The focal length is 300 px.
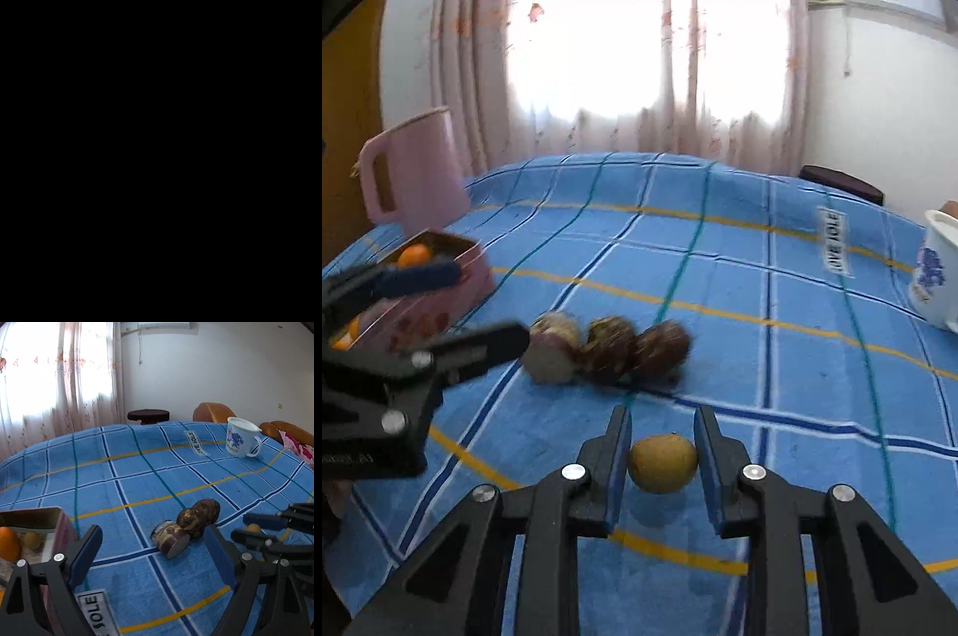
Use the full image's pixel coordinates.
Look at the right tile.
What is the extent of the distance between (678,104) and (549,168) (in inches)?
43.32

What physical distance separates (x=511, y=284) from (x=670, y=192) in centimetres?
21.7

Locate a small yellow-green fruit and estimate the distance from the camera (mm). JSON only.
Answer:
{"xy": [662, 463], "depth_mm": 98}

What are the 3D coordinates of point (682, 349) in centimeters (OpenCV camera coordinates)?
(2.1, 1.6, 14.8)

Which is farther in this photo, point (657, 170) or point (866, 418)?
point (657, 170)

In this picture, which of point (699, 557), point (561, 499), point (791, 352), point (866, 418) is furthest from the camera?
point (791, 352)

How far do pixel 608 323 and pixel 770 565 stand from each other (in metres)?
0.138

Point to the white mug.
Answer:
[951, 279]

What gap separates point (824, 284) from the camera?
0.234m

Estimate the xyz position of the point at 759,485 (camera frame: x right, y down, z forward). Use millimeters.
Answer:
(31, 43, 65)

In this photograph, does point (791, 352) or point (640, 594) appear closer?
point (640, 594)

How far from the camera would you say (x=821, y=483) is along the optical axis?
10.7 centimetres

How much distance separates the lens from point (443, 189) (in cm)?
39.2

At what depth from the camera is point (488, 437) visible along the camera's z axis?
0.141 meters

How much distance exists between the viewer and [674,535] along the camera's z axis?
0.330ft

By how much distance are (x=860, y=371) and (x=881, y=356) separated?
32 mm

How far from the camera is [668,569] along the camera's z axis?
0.291 ft

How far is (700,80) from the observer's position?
1125mm

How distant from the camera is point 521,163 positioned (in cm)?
45.1
